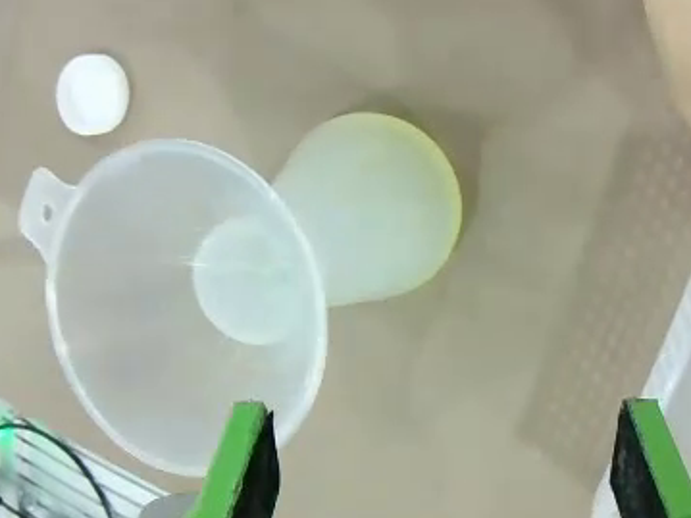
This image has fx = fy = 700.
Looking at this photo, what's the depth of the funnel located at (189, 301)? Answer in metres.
~0.250 metres
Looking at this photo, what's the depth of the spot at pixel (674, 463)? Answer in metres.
~0.108 metres
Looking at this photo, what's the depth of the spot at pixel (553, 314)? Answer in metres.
~0.384 metres
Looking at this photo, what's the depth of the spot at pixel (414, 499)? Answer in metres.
~0.443 metres
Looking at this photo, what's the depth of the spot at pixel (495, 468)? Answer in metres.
~0.419 metres
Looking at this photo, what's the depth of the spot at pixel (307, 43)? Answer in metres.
~0.388 metres
